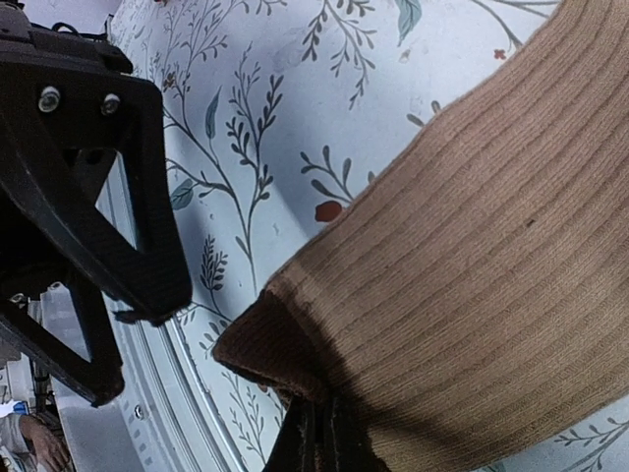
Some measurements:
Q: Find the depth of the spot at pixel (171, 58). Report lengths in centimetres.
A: Approximately 20.1 centimetres.
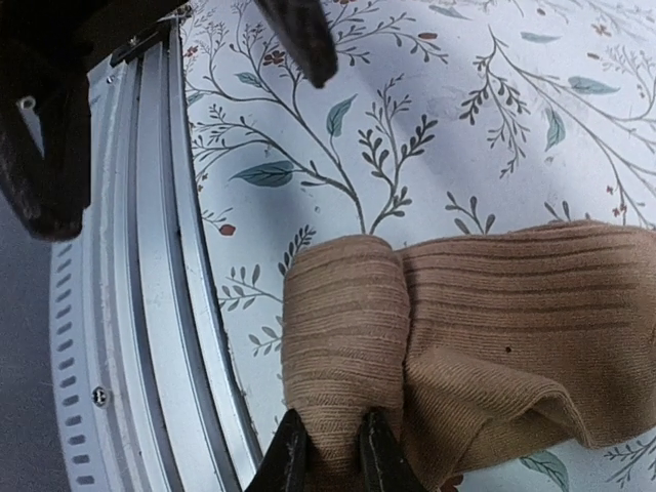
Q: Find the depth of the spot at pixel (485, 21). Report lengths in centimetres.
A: Approximately 16.8 centimetres.
